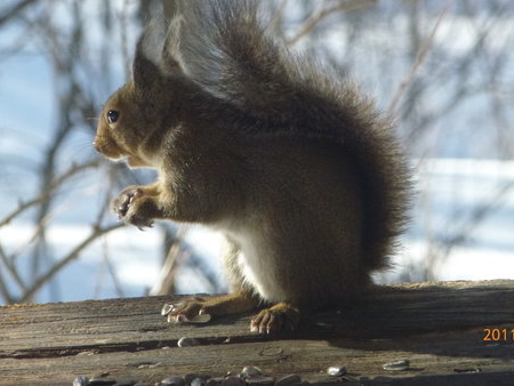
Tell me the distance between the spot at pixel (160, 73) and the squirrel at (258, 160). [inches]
Roughly 3.7 in
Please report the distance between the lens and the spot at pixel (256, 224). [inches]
Roughly 29.8 in
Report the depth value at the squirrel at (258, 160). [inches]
Roughly 30.0 in
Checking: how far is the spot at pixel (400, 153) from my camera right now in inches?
Roughly 31.2 in
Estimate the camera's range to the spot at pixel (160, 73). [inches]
Roughly 32.4 in
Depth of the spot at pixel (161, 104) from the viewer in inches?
Roughly 32.2 in
